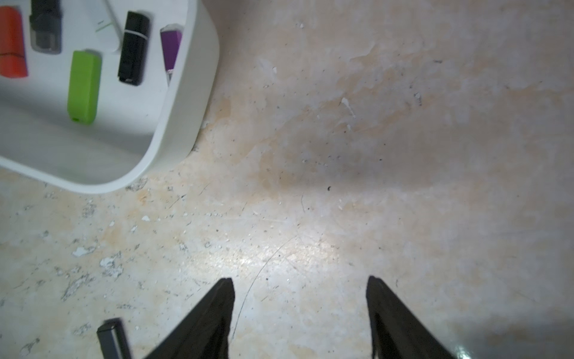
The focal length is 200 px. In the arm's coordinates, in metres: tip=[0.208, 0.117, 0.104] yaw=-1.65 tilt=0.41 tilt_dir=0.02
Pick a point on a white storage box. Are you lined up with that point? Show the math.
White storage box: pixel (140, 136)
Spot straight below the gripper: (296, 227)
Error right in the image ~ -0.146 m
Error up in the image ~ 0.081 m
Image right, in the arm's axes = (cos(yaw), sin(yaw)) = (cos(-1.65), sin(-1.65)) = (-0.079, -0.997)
Image up, in the arm's axes = (-sin(yaw), cos(yaw)) = (0.997, -0.079)
Move = error right * image right + error up * image up = -0.146 * (-0.079, -0.997) + 0.081 * (0.997, -0.079) = (0.092, 0.139) m
Target = tip + move = (0.208, 0.117) + (0.092, 0.139) = (0.300, 0.256) m
Length of the move = sqrt(0.092**2 + 0.139**2) = 0.167 m
Lined up (within 0.02 m)? 0.167 >= 0.02, so no
